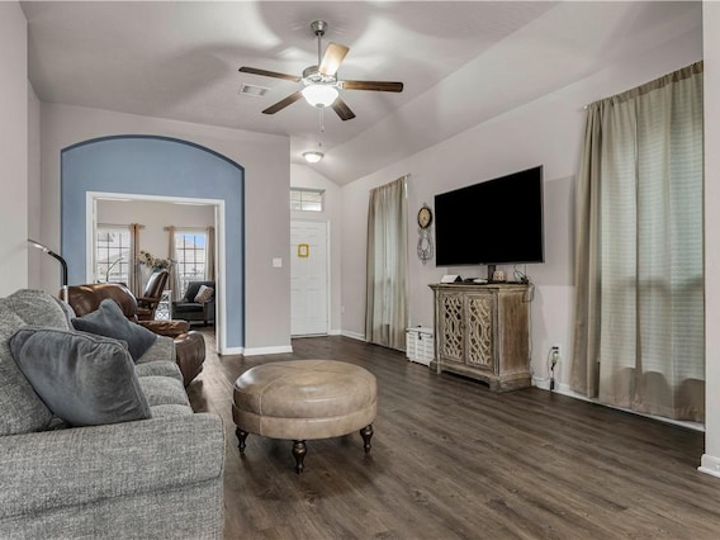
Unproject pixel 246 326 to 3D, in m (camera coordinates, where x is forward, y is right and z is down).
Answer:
(5.78, -1.51, 0.75)

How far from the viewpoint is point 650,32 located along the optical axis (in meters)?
3.17

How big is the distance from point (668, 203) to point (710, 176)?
2.55 feet

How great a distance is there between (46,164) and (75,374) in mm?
4574

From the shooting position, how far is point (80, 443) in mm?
1219

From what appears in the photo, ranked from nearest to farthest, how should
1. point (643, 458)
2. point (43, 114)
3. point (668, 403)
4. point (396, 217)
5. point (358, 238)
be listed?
point (643, 458), point (668, 403), point (43, 114), point (396, 217), point (358, 238)

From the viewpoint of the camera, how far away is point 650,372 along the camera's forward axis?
3.21 m

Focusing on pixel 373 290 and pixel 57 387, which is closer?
pixel 57 387

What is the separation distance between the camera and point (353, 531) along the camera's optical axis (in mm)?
1806

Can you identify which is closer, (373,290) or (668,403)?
(668,403)

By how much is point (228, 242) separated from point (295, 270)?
1934 millimetres

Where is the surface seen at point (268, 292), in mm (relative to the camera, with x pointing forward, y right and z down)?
(5927, -1251, 299)

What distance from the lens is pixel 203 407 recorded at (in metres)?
3.46

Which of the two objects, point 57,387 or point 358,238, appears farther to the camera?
point 358,238

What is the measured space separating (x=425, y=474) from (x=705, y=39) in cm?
274

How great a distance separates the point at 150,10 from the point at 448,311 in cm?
372

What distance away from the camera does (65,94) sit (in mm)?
4522

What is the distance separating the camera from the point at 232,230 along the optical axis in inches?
230

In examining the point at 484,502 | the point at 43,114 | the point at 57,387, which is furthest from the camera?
the point at 43,114

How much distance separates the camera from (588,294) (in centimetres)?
366

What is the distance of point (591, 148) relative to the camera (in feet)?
11.9

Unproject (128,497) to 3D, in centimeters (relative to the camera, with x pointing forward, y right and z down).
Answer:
(124, -66, 65)

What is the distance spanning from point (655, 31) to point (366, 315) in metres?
4.86
